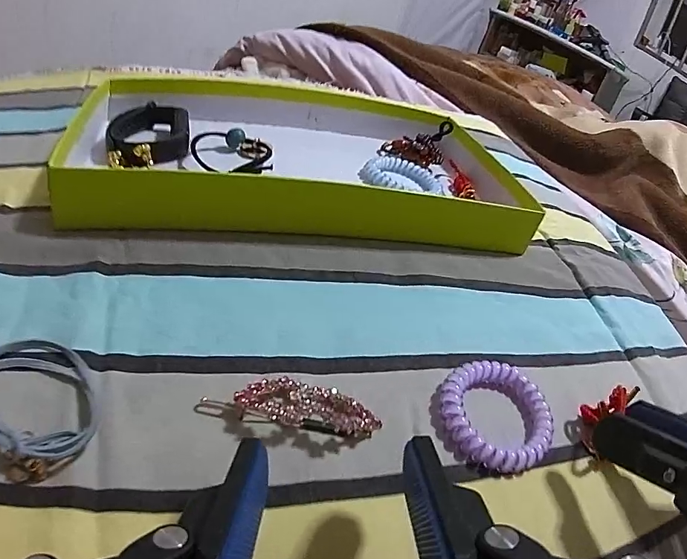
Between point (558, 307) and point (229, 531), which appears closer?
point (229, 531)

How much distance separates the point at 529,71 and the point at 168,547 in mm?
1474

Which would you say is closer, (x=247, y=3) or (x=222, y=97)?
(x=222, y=97)

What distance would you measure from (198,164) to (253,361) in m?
0.150

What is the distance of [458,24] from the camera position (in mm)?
1968

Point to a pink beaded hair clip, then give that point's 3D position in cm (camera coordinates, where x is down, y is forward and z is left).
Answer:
(302, 407), at (4.4, 15.4, 1.4)

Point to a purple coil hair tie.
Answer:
(497, 427)

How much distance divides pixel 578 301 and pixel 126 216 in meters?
0.263

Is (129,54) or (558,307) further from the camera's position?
(129,54)

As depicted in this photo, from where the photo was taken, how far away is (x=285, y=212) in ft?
0.721

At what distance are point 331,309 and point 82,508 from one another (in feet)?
0.421

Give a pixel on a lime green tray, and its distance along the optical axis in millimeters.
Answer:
(265, 208), 215 millimeters

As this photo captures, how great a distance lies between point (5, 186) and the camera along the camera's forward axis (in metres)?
0.208

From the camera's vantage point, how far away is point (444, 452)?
0.156 metres

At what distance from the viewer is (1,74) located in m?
0.846

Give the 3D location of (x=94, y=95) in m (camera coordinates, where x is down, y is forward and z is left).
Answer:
(-0.124, 0.249, 0.159)

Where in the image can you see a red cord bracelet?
[590, 414]

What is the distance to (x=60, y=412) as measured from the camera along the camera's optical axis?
12.5cm

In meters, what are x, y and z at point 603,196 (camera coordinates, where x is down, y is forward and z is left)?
(-0.138, 0.618, -0.399)

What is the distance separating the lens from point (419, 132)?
1.225 feet

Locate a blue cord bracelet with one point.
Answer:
[23,407]

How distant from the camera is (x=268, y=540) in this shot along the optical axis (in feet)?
0.380
